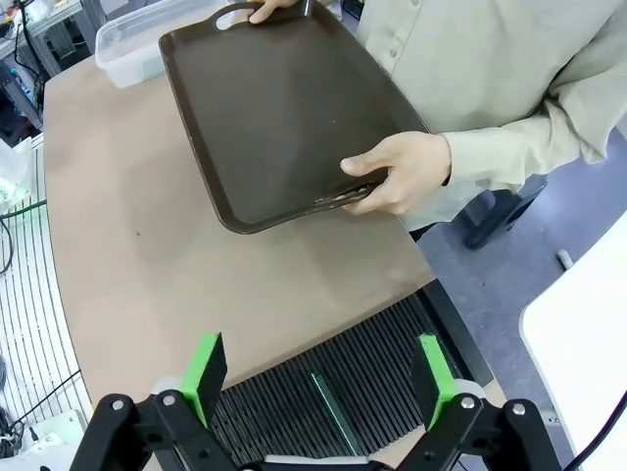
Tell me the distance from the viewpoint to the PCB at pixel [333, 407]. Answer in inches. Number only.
17.9
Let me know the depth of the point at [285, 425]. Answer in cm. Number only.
44.5
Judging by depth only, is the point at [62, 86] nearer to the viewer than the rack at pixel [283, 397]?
Nope
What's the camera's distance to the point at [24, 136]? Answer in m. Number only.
1.560
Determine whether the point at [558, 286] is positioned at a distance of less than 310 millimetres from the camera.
Nope
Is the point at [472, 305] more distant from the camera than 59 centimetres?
Yep
